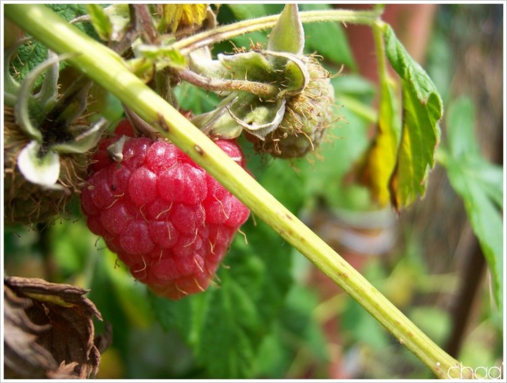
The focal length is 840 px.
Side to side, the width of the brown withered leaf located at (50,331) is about 1.5 centimetres.
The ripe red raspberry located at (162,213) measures 1.9 centimetres across.
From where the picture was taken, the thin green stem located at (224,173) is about 8.7 centimetres away.
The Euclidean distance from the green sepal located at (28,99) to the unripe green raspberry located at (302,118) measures 3.4 centimetres.
